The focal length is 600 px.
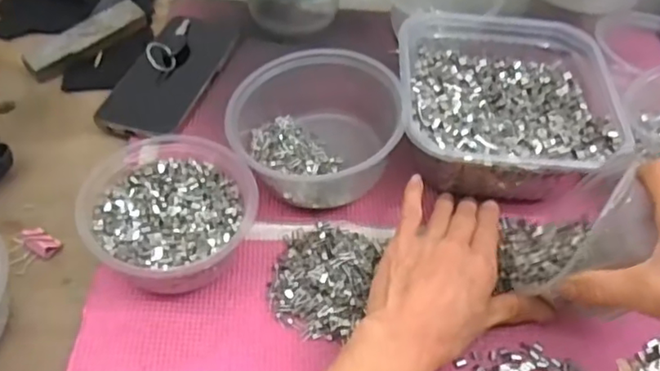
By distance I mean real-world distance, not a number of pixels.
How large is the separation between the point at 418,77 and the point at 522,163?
0.377 feet

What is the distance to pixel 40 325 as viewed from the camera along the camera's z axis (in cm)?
40.9

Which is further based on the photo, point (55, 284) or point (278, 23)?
point (278, 23)

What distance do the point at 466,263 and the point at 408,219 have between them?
0.053 metres

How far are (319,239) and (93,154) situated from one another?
0.223 meters

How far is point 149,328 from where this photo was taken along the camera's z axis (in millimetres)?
409

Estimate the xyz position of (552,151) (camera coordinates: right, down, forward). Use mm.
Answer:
(169, -26, 457)

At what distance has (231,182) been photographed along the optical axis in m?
0.434

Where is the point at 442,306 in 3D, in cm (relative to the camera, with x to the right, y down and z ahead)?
(7.1, 7.6, 37.9)

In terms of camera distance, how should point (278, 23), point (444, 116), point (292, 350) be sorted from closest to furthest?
point (292, 350) → point (444, 116) → point (278, 23)

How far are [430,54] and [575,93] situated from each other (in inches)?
4.98

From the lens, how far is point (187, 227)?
0.413 m

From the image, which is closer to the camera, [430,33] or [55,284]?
[55,284]

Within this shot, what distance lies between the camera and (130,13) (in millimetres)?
599

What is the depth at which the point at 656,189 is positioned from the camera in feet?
1.130

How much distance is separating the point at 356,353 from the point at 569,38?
351 mm

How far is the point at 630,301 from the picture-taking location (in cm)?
33.2

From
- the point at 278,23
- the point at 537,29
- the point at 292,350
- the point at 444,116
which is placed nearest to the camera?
the point at 292,350

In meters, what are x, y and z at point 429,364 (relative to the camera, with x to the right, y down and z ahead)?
(0.060, 0.108, 0.361)

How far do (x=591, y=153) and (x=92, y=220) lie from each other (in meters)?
0.362

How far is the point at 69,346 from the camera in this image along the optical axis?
39.9cm

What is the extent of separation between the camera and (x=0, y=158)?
1.606 feet

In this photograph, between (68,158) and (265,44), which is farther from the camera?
(265,44)
